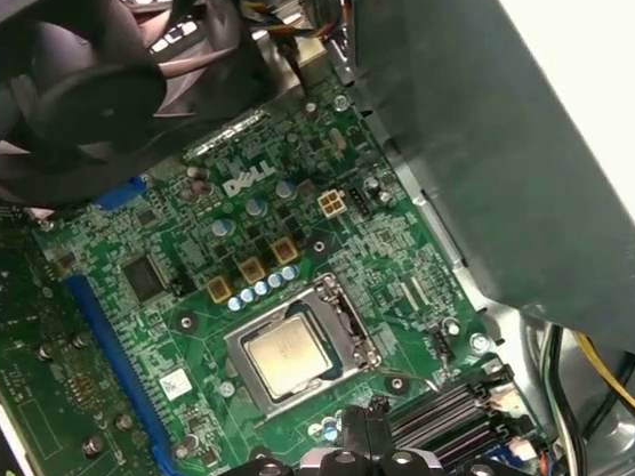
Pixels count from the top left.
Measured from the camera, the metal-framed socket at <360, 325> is 0.213 m away.
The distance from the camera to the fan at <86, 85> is 0.114 m.
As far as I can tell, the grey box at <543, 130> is 0.085 m from the camera.
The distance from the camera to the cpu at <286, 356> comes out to 0.213 m.
